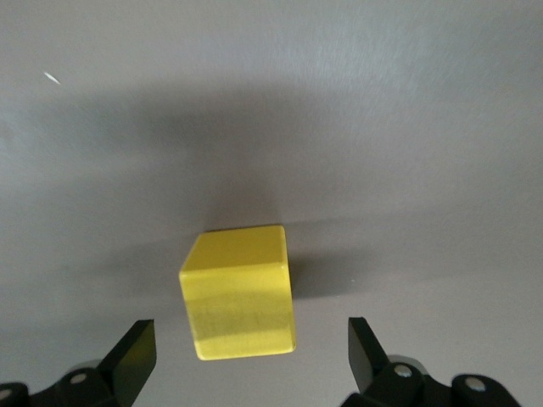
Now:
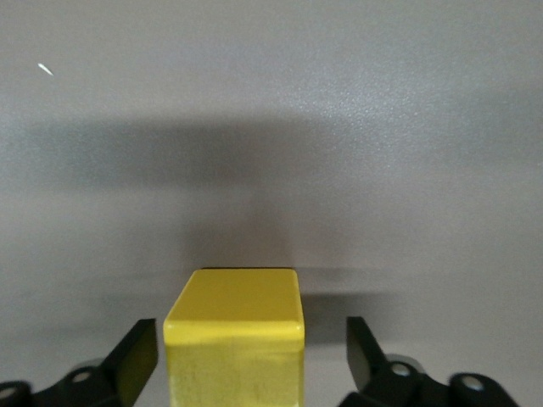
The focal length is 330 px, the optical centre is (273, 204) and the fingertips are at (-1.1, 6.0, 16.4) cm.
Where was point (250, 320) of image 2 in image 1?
[246, 266]
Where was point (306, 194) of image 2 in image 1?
[290, 157]
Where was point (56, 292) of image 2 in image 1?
[88, 263]
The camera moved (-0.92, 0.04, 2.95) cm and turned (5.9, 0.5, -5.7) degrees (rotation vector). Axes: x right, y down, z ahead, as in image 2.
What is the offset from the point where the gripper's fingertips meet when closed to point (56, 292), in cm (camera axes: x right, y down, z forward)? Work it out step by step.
Match in image 1: (88, 263)
Lens distortion: small
With the camera's turn undone = (88, 263) rotated by (-5.9, -0.5, 5.7) degrees = (73, 280)
Disparity in x = 73 - 56 = 17 px
Pixels from centre = 73 - 273 = -200 px
Depth = (focal length × move right - pixels from centre × move ahead) / disparity = (330 × (-0.92) - (-200) × 2.95) / 17 = (-303.6 - (-590)) / 17 = 286.4 / 17 = 16.8 cm
Right of the camera ≈ -11.2 cm
Down from the camera ≈ 4.5 cm
Offset = (right, down, depth) - fingertips = (-11.2, 4.5, 16.8) - (-1.1, 6.0, 16.4) = (-10.1, -1.5, 0.4) cm
Is that point where the fingertips would close? no
